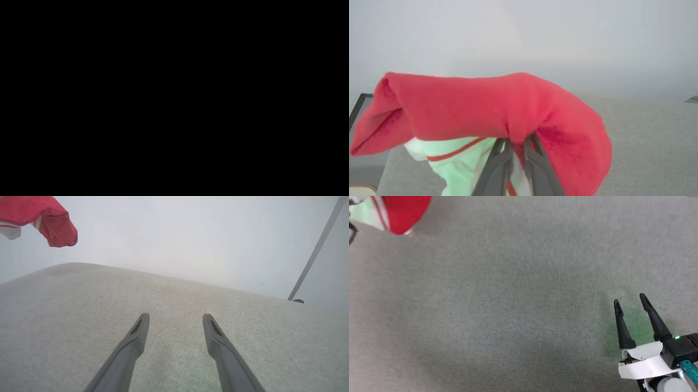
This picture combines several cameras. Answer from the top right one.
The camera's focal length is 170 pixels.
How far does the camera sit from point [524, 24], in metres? approx. 0.369m
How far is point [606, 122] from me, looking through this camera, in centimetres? approx. 36.7cm
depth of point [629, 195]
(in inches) approx. 11.5in
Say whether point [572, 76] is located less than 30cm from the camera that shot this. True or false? false
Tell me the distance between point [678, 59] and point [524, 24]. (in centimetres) approx. 38.0cm
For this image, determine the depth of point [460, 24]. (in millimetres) approx. 382mm
